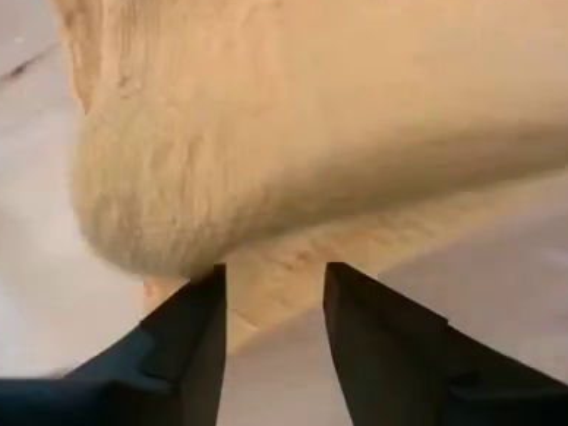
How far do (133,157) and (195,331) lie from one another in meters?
0.075

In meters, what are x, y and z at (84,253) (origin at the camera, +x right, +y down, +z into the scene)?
(-0.080, 0.016, 0.180)

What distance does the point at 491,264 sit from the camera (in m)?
0.162

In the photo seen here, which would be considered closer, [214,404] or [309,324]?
[214,404]

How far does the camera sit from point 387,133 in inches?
5.89

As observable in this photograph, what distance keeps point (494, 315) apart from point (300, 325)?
6.2 centimetres

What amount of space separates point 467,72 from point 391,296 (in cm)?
9.2

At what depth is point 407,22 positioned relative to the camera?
0.153m

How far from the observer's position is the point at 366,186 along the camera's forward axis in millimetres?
150

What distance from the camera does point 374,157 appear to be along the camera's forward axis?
0.149 m

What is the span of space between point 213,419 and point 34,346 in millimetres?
133

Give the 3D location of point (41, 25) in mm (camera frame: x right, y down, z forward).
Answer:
(-102, -79, 185)

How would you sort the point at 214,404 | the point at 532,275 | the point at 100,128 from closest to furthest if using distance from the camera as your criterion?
the point at 214,404 < the point at 100,128 < the point at 532,275

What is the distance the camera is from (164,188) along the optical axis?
0.133 metres

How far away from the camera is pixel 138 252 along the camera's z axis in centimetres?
13.0

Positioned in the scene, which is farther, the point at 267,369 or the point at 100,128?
the point at 267,369

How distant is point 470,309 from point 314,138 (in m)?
0.075

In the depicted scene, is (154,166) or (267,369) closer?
(154,166)

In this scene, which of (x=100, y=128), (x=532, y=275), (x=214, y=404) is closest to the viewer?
(x=214, y=404)

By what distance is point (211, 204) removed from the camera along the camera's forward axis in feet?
0.451

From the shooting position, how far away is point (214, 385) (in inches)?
3.35

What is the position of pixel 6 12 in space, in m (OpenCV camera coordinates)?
(-0.120, -0.087, 0.187)

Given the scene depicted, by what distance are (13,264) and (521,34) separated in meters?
0.201
